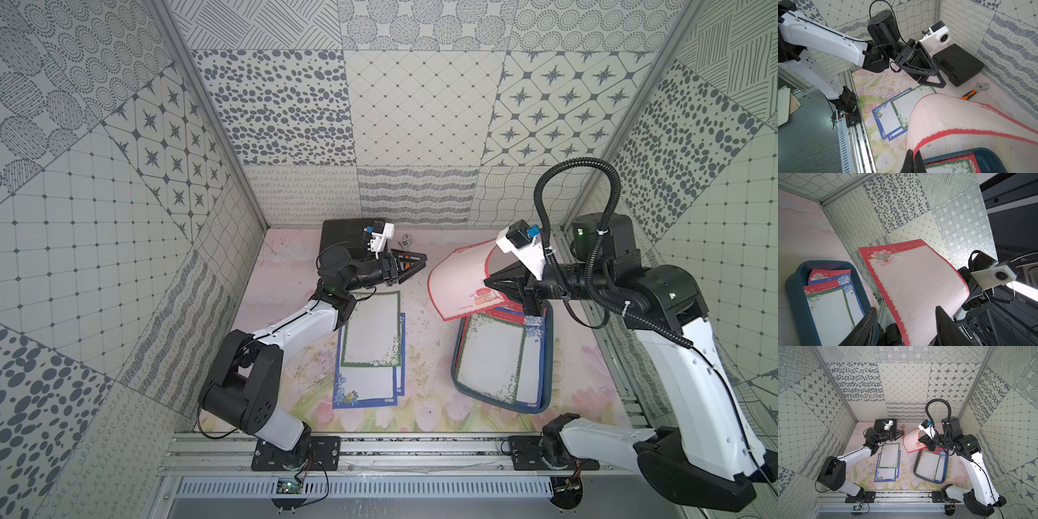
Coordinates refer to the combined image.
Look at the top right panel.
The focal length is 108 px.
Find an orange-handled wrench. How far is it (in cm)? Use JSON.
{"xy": [973, 92], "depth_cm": 55.7}
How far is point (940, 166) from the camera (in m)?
0.413
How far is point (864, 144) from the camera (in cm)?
49.7
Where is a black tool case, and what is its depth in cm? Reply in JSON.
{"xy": [959, 65], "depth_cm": 59.5}
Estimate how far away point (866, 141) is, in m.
0.503
